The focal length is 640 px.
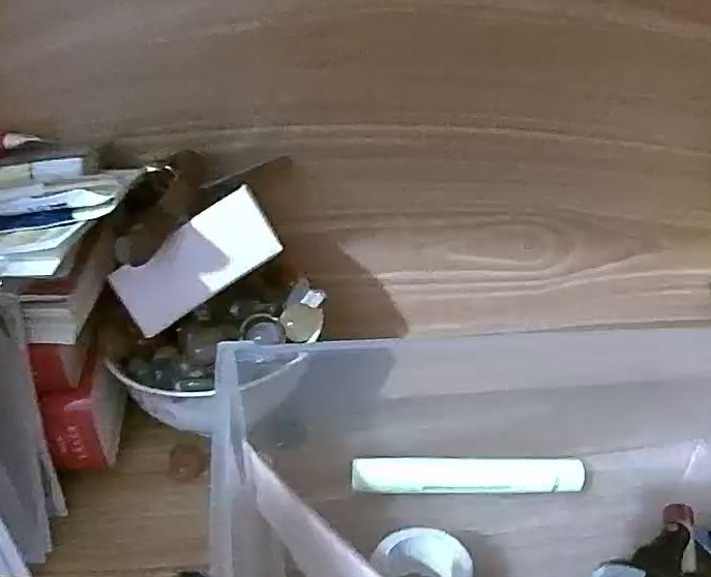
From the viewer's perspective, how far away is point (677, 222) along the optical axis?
38.0 centimetres

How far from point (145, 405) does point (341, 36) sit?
0.20 m

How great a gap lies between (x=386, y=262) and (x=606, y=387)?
0.477 ft

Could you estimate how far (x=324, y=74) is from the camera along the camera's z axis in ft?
1.02

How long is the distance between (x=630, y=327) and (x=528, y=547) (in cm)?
21.8

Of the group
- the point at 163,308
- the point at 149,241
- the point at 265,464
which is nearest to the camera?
the point at 265,464

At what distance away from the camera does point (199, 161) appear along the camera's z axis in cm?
28.6

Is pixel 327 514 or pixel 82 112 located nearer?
pixel 327 514

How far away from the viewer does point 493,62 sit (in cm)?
31.9

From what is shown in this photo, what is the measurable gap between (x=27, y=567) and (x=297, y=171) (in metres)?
0.23

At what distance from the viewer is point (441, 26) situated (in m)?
0.31

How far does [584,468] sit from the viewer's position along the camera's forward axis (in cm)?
27.2

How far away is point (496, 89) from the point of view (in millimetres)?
327

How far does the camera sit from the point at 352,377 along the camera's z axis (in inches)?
10.18

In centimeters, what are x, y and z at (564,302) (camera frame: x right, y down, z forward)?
(13.5, 0.7, 39.9)

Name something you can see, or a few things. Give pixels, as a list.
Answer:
- clear bin (465, 362)

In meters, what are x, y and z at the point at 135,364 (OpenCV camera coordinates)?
(-0.101, 0.031, 0.276)

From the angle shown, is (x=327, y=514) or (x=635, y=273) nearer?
(x=327, y=514)
